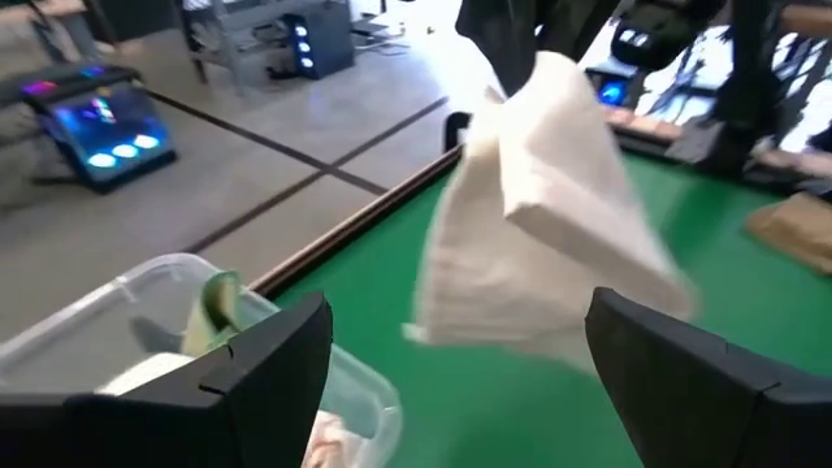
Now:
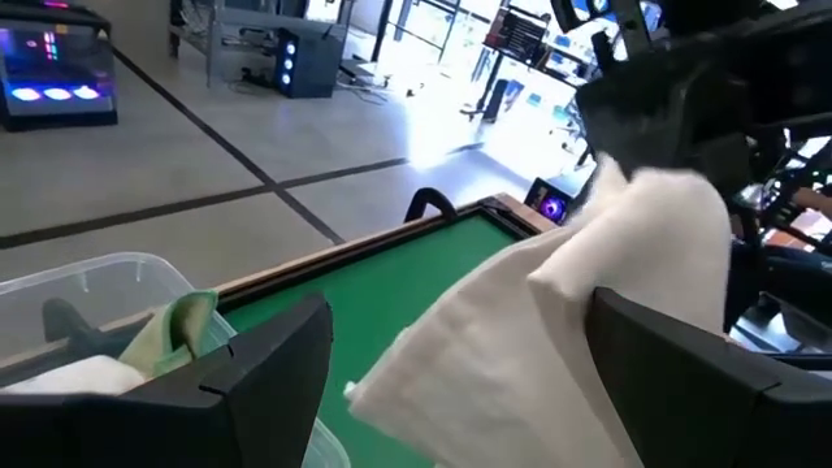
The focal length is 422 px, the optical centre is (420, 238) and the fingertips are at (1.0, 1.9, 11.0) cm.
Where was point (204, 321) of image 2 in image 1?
[234, 300]
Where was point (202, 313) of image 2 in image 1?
[229, 293]
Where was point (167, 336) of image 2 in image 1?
[208, 321]
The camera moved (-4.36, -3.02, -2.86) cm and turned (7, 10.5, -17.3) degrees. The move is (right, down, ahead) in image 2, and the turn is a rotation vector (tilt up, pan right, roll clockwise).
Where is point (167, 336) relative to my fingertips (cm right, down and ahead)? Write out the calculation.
Same point in image 1: (208, 321)
Lens distortion: small
Corrected for the turn = (208, 321) rotated by (-7, -10.5, 17.3) degrees = (67, 299)
Shift in x = 67 - 167 = -100 px
Pixels from centre = 67 - 420 = -353 px
Depth = (focal length × move right - pixels from centre × move ahead) / shift = (422 × (-4.36) - (-353) × (-2.86)) / (-100) = (-1839.92 - 1009.58) / (-100) = -2849.5 / (-100) = 28.5 cm
Right of the camera ≈ -17.3 cm
Down from the camera ≈ 6.7 cm
From the fingertips = (right, down, depth) - fingertips = (-17.3, 6.7, 28.5) - (1.0, 1.9, 11.0) = (-18.3, 4.8, 17.5) cm
Between the fingers? no
